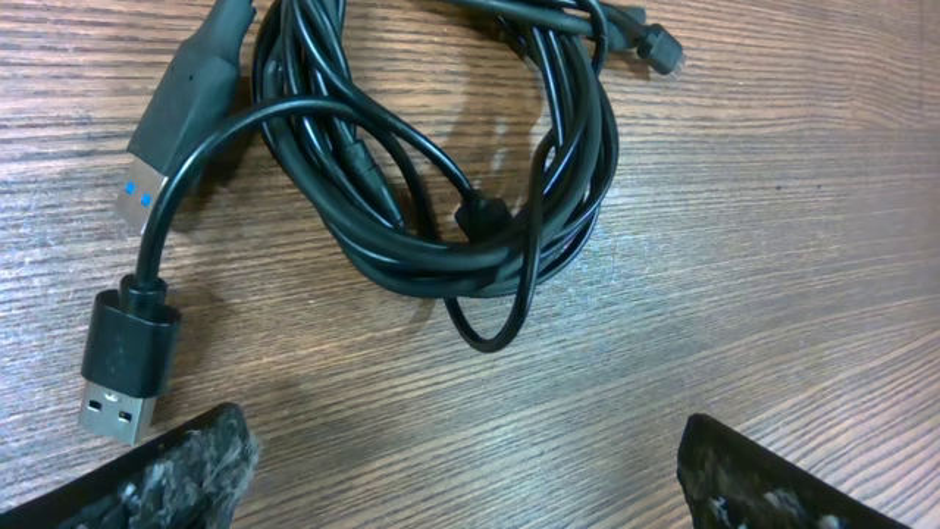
Are the gripper fingertips closer than 0.1 m to the grey USB plug at (184, 109)? (Y/N)
Y

Looking through the wrist camera, do I go up or down to face the black USB-A plug at (125, 360) head-on?
Head up to aim at the black USB-A plug at (125, 360).

Must the jaws be moved left so they line up with the black USB-A plug at (125, 360)? (Y/N)
Y

